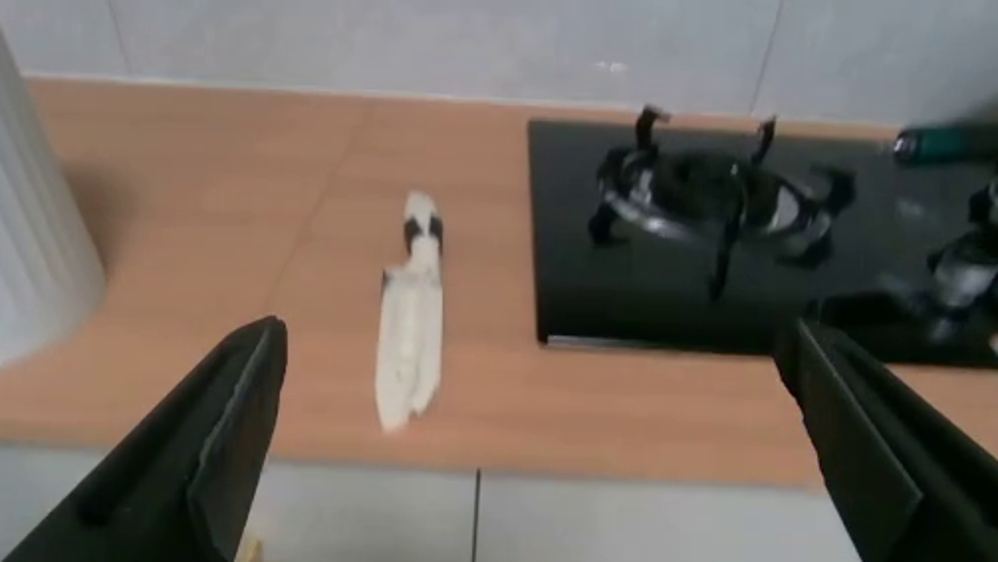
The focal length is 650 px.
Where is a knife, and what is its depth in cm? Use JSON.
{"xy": [407, 350], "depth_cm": 38.6}
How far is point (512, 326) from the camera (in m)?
0.430
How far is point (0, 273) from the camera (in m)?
0.376
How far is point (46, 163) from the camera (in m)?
0.396
